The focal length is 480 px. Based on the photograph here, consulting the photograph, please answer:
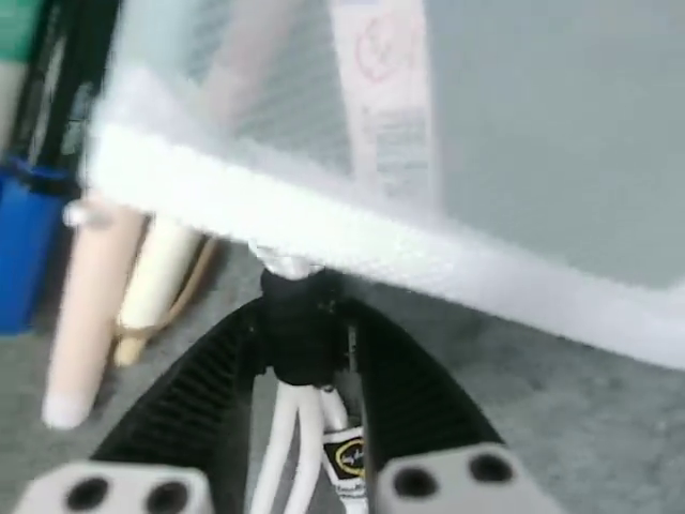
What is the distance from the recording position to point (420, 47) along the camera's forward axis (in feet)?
0.304

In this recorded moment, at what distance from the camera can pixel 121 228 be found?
10.1cm

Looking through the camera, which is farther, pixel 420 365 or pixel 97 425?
pixel 97 425

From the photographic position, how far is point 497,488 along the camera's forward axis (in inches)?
2.86

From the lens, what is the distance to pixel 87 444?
0.137 metres

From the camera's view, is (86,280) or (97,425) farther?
(97,425)

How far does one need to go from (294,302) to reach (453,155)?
49 millimetres

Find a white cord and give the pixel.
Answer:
(310, 438)

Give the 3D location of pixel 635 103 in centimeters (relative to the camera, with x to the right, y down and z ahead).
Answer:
(5.9, -2.9, 9.5)

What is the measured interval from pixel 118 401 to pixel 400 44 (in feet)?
0.367

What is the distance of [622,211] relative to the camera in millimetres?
104

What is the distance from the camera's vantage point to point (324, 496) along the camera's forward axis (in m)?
0.144

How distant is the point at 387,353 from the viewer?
109 millimetres

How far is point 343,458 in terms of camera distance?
5.27 inches

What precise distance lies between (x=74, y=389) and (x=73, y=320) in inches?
0.82

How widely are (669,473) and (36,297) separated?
0.561 feet

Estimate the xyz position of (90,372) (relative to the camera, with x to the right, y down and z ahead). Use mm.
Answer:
(-59, 29, 117)

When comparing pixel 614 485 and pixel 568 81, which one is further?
pixel 614 485
